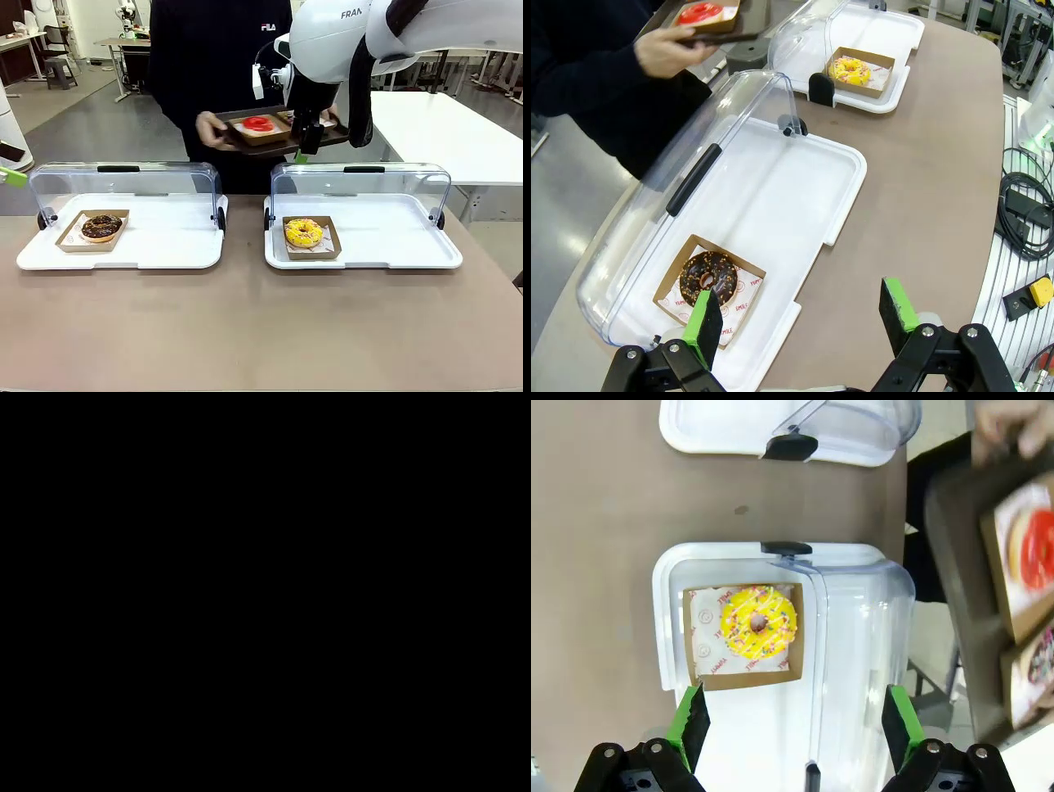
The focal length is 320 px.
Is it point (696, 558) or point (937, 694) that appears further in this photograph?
point (937, 694)

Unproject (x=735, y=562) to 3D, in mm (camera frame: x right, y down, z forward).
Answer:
(-66, -40, 374)

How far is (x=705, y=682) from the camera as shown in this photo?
0.387 metres

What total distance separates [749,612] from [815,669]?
14.1 centimetres

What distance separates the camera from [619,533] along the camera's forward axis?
1.137ft

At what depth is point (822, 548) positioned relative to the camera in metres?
0.398

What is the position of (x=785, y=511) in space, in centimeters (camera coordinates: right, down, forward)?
(-0.9, -10.7, 39.9)

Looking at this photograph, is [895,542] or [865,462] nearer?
[865,462]

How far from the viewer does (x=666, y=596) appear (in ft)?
1.159

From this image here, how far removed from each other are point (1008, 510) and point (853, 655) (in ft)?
0.961

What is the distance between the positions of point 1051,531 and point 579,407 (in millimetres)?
573

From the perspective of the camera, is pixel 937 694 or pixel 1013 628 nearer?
pixel 1013 628

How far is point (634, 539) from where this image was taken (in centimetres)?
35.3

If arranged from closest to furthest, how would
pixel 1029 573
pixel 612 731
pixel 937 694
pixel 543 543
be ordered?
pixel 1029 573 < pixel 543 543 < pixel 612 731 < pixel 937 694

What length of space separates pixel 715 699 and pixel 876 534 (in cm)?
32.0

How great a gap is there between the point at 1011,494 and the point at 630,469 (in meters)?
0.422

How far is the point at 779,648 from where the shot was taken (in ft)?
1.285

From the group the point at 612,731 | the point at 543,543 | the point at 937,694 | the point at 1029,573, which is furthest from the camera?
the point at 937,694

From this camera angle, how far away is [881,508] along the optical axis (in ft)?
1.431

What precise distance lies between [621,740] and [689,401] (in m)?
0.469

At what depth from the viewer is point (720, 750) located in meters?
0.427

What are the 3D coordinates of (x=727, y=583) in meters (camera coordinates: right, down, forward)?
(-0.076, -0.015, 0.377)

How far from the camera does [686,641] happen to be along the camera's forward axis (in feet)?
1.238
